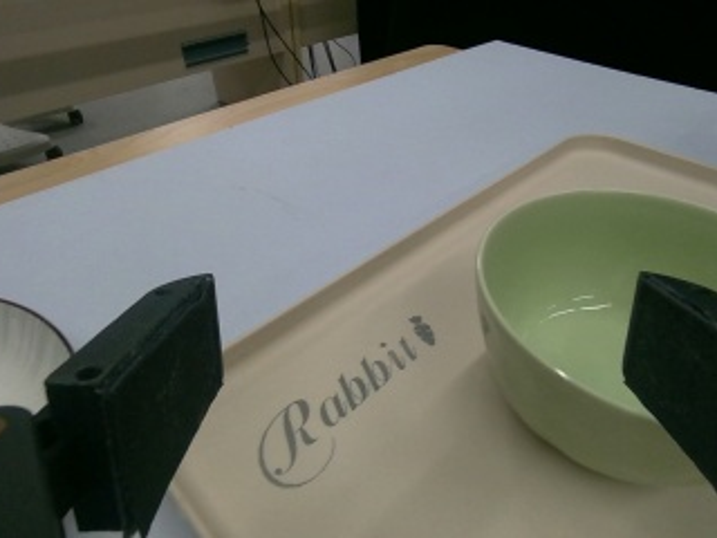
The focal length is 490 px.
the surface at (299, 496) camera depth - 173 millimeters
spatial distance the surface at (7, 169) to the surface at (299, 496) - 1855 millimeters
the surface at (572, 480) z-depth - 175 millimeters
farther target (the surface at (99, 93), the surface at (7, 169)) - the surface at (7, 169)
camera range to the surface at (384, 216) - 315 millimeters
